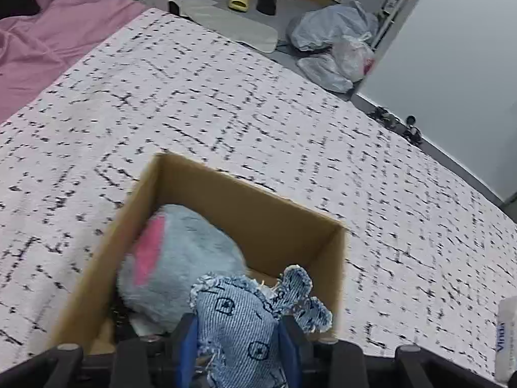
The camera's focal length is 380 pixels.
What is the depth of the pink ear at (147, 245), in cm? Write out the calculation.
Real size ≈ 5.1 cm
Endpoints: (136, 285), (156, 215)
Apparent size = √((156 - 136)² + (285 - 215)²) = 73 px
Depth = focal length × real size / apparent size = 380 × 5.1 / 73 = 26.5 cm
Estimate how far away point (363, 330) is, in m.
0.359
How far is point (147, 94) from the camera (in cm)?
45.0
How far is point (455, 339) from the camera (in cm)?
39.5
